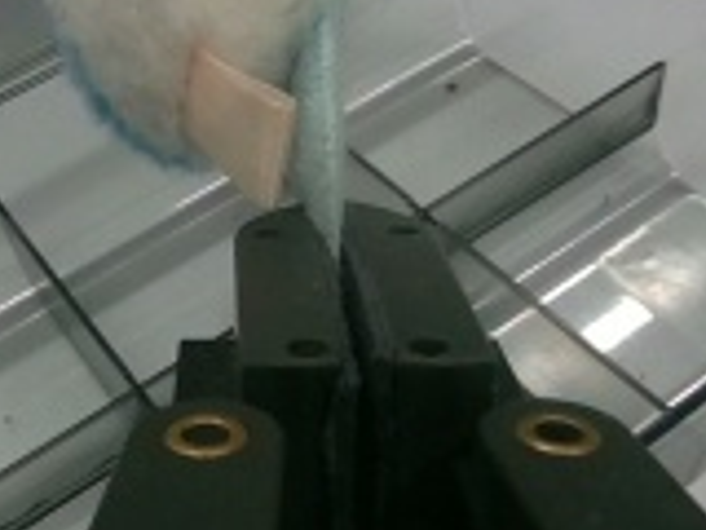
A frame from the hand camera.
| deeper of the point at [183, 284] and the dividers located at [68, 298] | The point at [183, 284] |
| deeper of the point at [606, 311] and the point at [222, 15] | The point at [606, 311] |
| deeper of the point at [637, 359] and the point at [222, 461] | The point at [637, 359] |
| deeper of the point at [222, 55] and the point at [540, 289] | The point at [540, 289] |
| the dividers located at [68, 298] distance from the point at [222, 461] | 104 mm |
